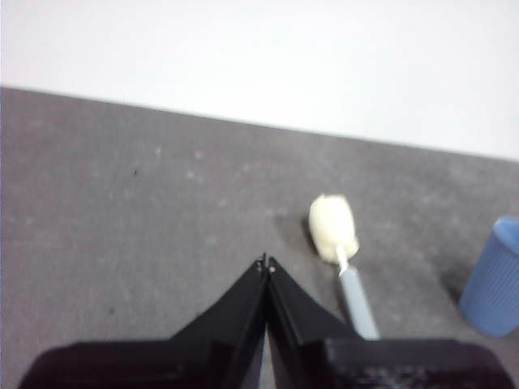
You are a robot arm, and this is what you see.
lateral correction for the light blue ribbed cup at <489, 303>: Right
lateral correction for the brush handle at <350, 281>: Right
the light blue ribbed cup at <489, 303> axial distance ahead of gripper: 21.1 centimetres
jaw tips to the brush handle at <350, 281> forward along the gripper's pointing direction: 21.6 centimetres
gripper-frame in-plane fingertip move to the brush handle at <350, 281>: 8.9 centimetres to the right; 14.9 centimetres down
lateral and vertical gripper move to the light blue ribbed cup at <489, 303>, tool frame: 23.6 centimetres to the right; 17.2 centimetres down
